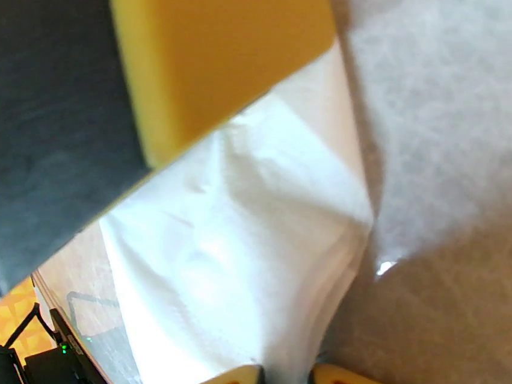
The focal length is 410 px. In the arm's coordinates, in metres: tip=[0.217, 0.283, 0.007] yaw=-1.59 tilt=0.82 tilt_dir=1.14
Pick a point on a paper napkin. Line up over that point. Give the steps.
Paper napkin: at (247, 227)
Spot straight below the gripper: (285, 367)
Error right in the image ≈ -0.007 m
Error up in the image ≈ 0.037 m
Image right, in the arm's axes = (cos(yaw), sin(yaw)) = (cos(-1.59), sin(-1.59)) = (-0.019, -1.000)
Image up, in the arm's axes = (-sin(yaw), cos(yaw)) = (1.000, -0.019)
Move = error right × image right + error up × image up = -0.007 × (-0.019, -1.000) + 0.037 × (1.000, -0.019) = (0.037, 0.006) m
Target = tip + move = (0.217, 0.283) + (0.037, 0.006) = (0.254, 0.289) m
Length of the move = √(0.037² + 0.006²) = 0.037 m
Lined up before moving (within 0.02 m)? 0.037 ≥ 0.02, so no
